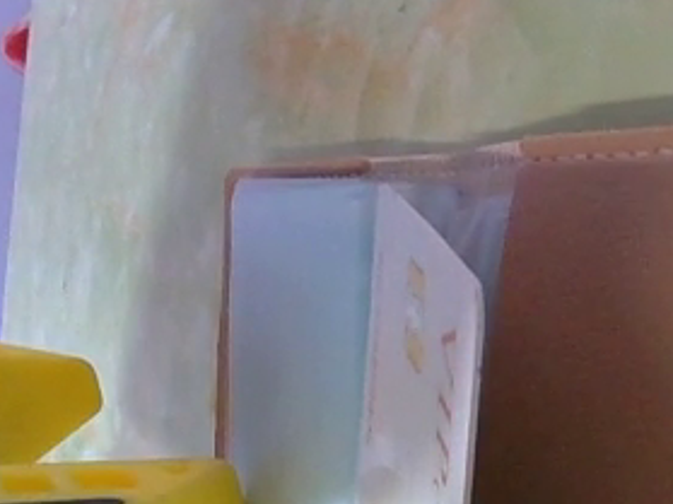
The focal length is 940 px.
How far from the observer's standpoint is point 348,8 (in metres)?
0.17

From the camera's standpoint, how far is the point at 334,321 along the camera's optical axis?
14.3 cm

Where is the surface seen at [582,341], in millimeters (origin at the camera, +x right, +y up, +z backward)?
(27, -10, -101)

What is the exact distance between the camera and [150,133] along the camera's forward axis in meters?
0.29

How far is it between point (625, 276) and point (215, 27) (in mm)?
172

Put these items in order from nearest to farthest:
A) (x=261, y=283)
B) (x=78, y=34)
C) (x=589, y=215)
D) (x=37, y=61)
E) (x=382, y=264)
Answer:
(x=589, y=215) < (x=382, y=264) < (x=261, y=283) < (x=78, y=34) < (x=37, y=61)

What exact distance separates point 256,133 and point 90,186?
17.6 cm

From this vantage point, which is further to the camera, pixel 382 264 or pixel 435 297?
pixel 382 264

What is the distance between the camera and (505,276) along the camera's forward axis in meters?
0.11

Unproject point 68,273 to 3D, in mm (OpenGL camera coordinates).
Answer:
(-108, -9, -397)

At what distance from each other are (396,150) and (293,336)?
0.04 m

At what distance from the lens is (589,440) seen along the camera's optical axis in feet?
0.32

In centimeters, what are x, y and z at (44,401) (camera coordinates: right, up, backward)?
(-7.6, -3.9, -25.2)

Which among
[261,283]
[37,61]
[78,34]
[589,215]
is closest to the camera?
[589,215]

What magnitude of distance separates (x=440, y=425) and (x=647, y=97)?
0.139 feet

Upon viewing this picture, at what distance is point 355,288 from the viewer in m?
0.14

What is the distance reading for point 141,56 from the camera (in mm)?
315

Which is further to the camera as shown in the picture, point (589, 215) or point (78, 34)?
point (78, 34)

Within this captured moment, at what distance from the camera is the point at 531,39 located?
0.402 feet

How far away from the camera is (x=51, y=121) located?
1.524 feet

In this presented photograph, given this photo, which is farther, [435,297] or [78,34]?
[78,34]

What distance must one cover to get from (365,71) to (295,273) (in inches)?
1.52

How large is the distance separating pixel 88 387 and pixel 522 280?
0.17 meters
